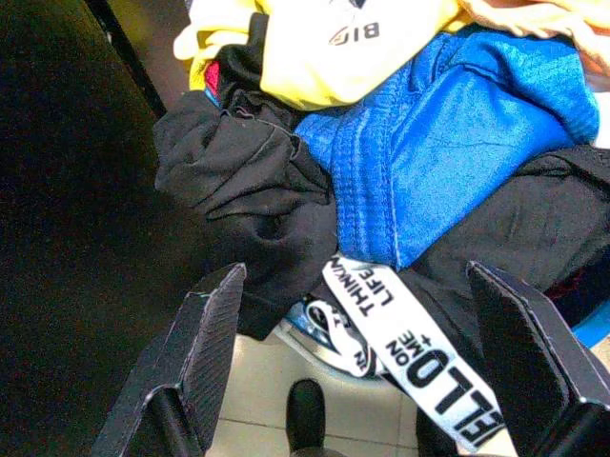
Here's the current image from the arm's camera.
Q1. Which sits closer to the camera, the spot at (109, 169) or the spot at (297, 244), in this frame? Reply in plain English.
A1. The spot at (297, 244) is closest.

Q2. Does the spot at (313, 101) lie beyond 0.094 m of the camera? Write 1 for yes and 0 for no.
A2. 1

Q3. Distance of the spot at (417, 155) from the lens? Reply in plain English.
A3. Its depth is about 0.200 m.

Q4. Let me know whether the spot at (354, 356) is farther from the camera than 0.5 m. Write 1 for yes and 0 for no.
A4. 0

